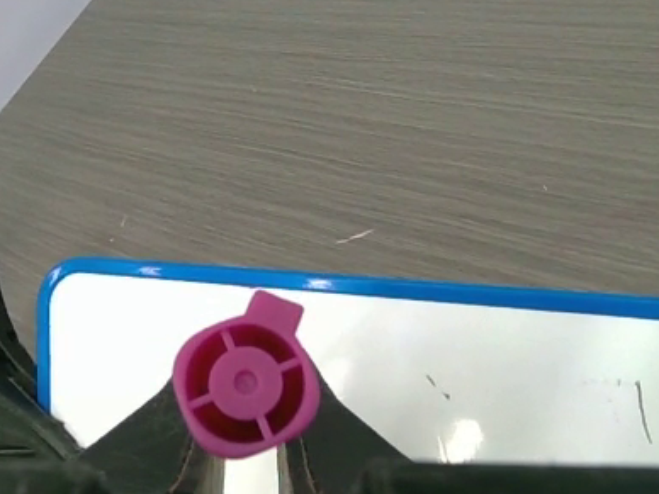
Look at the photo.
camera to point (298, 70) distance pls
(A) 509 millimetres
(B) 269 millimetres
A
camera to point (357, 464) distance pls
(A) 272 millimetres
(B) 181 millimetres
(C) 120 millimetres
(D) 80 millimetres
D
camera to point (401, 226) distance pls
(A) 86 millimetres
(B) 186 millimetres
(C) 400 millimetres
C
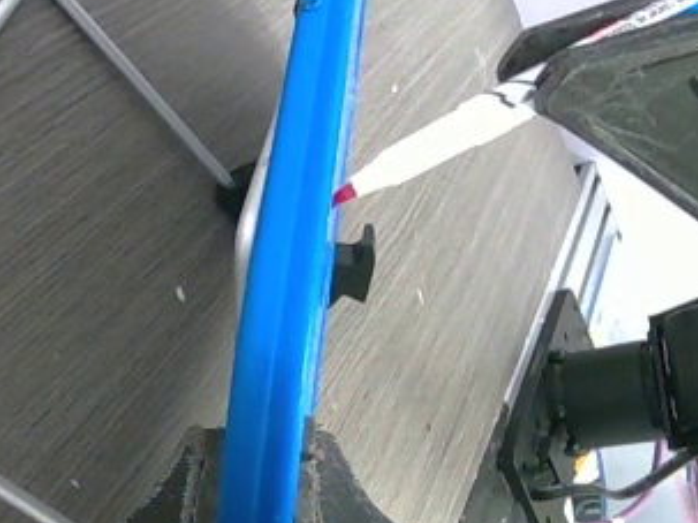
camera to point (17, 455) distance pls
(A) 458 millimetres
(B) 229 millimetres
B
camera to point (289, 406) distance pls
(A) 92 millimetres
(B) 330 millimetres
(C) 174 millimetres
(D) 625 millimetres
A
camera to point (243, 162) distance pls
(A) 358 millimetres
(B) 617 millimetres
A
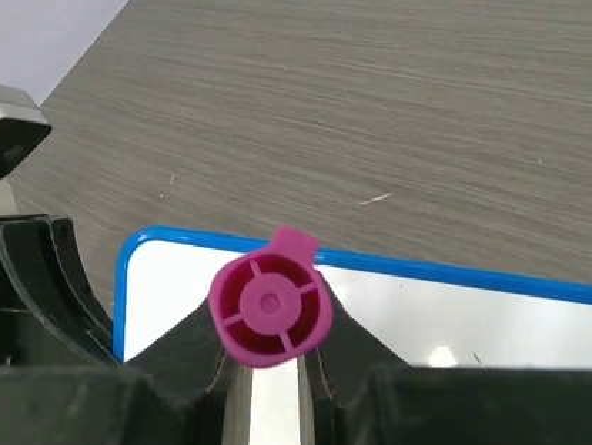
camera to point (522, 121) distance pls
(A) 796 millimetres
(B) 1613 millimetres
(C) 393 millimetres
C
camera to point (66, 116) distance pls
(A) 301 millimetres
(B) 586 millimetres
B
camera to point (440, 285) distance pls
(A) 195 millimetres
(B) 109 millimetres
A
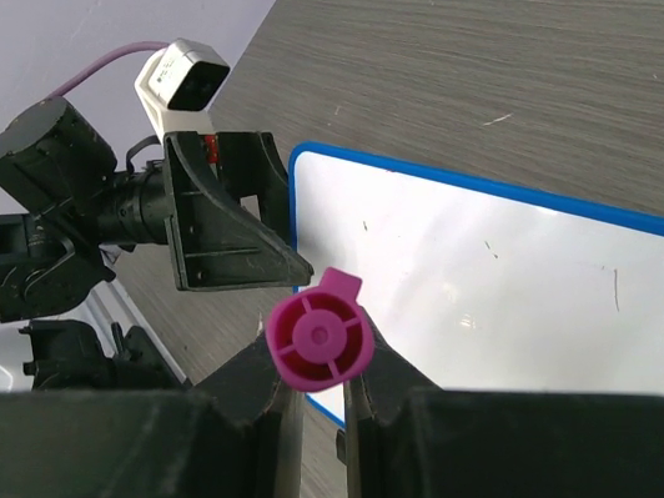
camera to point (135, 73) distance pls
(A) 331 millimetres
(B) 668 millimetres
B
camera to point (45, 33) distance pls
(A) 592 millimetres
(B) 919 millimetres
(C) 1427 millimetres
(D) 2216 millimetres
A
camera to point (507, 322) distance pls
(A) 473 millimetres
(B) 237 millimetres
B
